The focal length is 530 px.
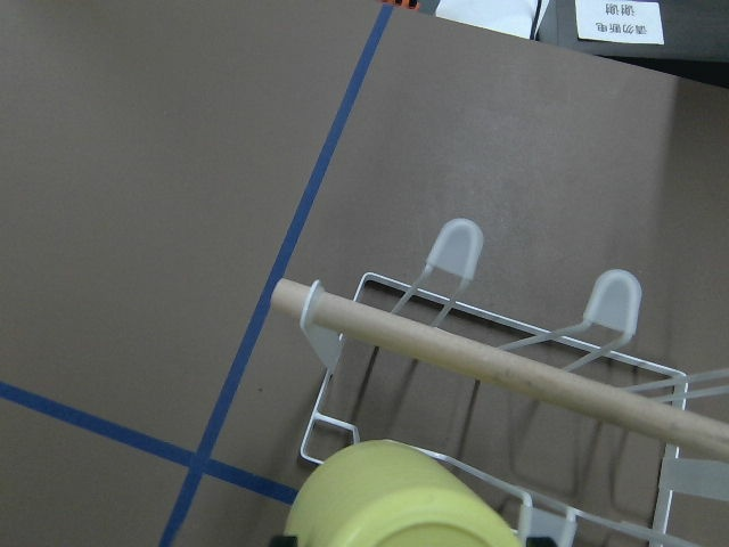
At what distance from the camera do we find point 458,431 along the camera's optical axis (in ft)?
1.136

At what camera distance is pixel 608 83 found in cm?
43.3

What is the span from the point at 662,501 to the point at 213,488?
0.941ft

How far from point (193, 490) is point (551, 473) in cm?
23.2

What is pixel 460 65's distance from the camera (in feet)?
1.444

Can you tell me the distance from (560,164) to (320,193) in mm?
188

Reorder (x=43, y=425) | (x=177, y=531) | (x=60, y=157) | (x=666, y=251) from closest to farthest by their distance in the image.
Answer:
(x=177, y=531), (x=43, y=425), (x=666, y=251), (x=60, y=157)

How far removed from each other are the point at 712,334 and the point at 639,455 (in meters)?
0.103

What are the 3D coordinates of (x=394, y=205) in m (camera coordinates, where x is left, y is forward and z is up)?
(-0.022, 0.402, 0.050)

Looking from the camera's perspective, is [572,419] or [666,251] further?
[666,251]

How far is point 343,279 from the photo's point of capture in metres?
0.383

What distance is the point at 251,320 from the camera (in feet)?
1.230

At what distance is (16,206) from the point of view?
0.405m

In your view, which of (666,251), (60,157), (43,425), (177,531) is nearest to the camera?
(177,531)

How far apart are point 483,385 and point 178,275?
23.2 centimetres

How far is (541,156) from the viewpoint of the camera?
41.3cm

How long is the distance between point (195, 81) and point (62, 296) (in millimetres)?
202

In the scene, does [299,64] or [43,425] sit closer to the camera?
[43,425]

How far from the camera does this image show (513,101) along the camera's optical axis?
429 mm

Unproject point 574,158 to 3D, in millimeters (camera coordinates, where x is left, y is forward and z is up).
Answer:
(-163, 412, 88)

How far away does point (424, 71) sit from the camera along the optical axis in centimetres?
43.9

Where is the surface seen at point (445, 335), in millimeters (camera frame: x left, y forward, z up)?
(-29, 191, -23)

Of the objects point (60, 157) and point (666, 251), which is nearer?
point (666, 251)
